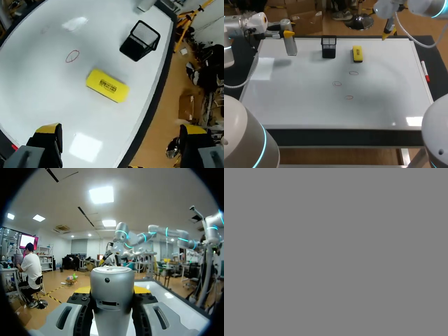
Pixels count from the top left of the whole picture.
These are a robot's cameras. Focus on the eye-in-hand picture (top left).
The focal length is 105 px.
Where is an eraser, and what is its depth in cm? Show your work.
Location: (107, 85)
Opposite edges: (88, 75), (127, 96)
Size in pixels = sqrt((127 - 88)^2 + (96 - 75)^2) = 44 px
Physical size: about 11.5 cm
Distance = focal length * physical size / size in pixels = 105 * 11.5 / 44 = 27.4 cm
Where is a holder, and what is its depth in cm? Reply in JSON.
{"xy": [139, 40], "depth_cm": 24.0}
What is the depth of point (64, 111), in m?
0.23
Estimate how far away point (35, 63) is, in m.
0.23
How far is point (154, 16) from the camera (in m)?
0.45
